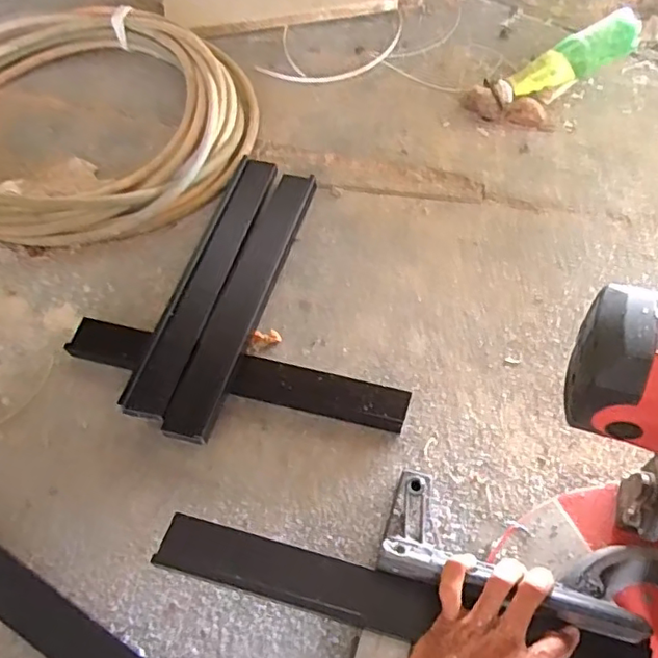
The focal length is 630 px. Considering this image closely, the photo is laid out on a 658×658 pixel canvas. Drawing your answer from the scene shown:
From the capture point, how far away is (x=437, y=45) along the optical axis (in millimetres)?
963

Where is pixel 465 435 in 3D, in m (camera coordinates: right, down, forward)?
(0.143, 0.112, 0.634)

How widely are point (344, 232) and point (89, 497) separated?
416 millimetres

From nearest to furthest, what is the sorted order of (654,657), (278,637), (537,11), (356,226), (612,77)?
(654,657), (278,637), (356,226), (612,77), (537,11)

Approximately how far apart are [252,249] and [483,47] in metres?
0.495

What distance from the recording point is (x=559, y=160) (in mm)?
829

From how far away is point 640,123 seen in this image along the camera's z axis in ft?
2.813

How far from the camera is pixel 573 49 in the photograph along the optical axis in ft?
2.818

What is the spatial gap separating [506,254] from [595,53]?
33.4 cm

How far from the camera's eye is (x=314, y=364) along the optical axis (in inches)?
27.47

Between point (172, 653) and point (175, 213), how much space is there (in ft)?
1.645

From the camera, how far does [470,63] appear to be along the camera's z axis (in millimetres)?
940

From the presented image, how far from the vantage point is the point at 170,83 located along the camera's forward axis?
92.7cm

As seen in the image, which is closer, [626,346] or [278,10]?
[626,346]

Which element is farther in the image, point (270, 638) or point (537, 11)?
point (537, 11)

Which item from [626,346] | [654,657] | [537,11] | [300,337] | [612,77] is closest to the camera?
[626,346]

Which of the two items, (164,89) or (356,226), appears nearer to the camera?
(356,226)

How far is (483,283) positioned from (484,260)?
0.111ft

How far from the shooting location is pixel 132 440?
64.5 cm

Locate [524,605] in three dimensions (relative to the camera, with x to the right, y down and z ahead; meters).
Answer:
(0.136, 0.193, 0.410)

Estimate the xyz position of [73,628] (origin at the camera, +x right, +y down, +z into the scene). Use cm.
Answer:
(-22.2, 26.3, 54.4)

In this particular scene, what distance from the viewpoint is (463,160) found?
0.835 meters

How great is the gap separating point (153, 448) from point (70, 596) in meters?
0.152
